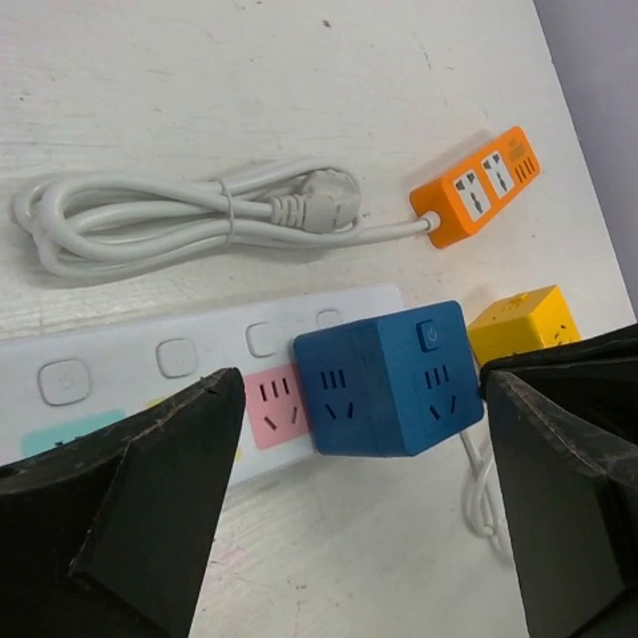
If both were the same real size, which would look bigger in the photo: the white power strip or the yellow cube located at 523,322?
the white power strip

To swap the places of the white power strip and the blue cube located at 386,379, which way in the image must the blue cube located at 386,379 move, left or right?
left

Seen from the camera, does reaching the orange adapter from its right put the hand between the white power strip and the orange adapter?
no

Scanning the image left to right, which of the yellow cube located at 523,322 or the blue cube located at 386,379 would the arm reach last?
the yellow cube

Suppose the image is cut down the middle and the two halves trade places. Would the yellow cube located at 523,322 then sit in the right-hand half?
no

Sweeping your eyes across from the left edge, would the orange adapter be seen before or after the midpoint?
after

